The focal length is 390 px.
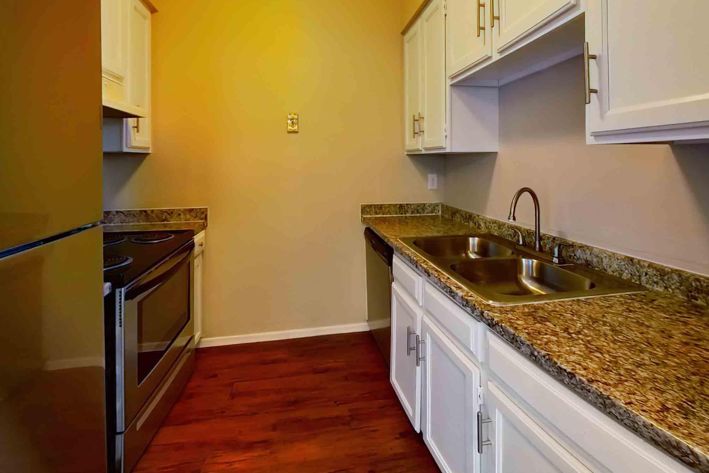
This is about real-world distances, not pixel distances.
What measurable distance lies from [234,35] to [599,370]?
289cm

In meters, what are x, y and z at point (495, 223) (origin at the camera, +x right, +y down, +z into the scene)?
(0.82, -0.08, 2.21)

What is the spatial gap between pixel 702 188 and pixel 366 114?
220cm

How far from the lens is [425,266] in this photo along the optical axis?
1.55 meters

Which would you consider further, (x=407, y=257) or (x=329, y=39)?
(x=329, y=39)

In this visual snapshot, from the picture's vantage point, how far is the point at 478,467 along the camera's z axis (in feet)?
3.76

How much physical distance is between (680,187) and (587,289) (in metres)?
0.41

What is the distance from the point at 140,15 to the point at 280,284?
197 centimetres

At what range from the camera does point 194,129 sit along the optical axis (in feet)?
8.88

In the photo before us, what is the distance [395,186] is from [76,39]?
7.76 ft

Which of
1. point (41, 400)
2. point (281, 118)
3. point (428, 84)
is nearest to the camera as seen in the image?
point (41, 400)

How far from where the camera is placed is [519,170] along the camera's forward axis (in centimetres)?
198

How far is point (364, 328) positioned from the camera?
309 centimetres

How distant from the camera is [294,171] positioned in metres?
2.86

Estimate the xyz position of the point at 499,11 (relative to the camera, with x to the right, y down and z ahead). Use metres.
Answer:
(0.57, -0.88, 1.48)

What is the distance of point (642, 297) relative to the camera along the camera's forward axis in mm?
1141

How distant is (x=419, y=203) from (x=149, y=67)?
2112 millimetres

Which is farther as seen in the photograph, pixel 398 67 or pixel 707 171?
pixel 398 67

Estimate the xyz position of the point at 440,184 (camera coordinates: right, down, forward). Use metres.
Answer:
(0.69, -0.41, 3.05)

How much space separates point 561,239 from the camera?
1.65 m

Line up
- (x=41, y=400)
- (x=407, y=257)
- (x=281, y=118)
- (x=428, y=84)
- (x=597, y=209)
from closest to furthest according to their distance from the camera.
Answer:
(x=41, y=400)
(x=597, y=209)
(x=407, y=257)
(x=428, y=84)
(x=281, y=118)

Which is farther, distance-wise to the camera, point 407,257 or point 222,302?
point 222,302

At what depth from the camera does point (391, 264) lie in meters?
2.11
